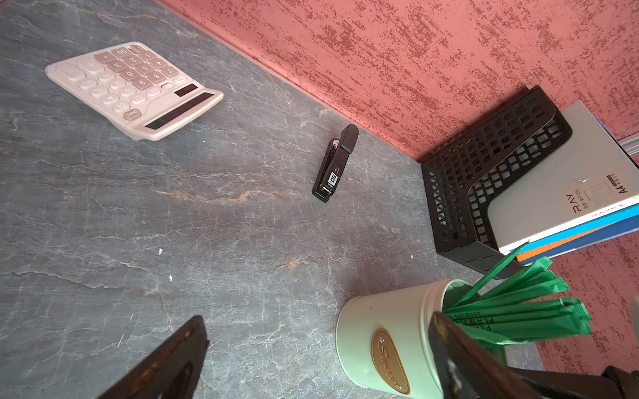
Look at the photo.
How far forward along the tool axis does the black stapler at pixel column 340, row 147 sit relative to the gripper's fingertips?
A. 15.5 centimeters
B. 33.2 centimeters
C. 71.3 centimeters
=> B
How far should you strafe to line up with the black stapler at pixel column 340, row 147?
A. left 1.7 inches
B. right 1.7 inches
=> B
